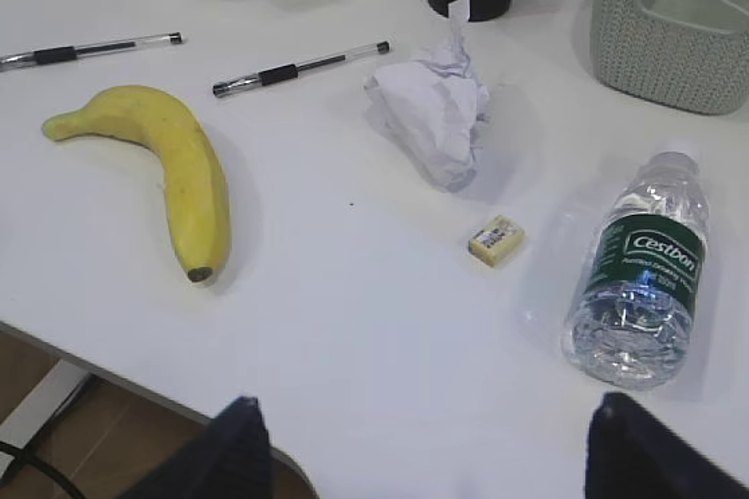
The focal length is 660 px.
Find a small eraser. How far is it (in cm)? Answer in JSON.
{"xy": [497, 240], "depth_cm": 41.9}
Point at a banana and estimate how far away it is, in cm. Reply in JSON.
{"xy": [144, 116], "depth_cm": 44.6}
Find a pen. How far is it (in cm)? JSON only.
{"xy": [290, 71], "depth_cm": 53.1}
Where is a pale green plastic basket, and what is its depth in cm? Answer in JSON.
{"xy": [690, 44], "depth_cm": 47.3}
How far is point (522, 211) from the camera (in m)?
0.452
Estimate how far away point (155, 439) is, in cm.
115.3
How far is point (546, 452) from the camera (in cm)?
34.5
